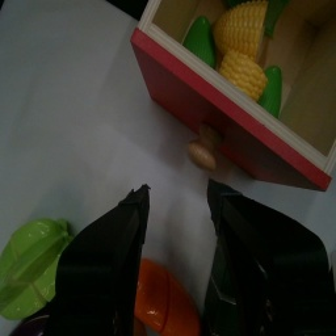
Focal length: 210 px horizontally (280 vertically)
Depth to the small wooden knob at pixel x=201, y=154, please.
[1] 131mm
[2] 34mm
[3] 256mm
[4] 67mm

1

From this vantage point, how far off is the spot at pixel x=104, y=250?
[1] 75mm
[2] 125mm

1

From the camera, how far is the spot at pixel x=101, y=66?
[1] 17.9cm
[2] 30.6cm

1

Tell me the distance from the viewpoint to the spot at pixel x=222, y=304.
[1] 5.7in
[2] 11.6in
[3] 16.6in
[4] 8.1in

1

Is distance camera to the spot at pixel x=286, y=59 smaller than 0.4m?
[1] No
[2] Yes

2

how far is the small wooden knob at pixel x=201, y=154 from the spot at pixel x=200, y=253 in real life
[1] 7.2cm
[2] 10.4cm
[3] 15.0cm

1

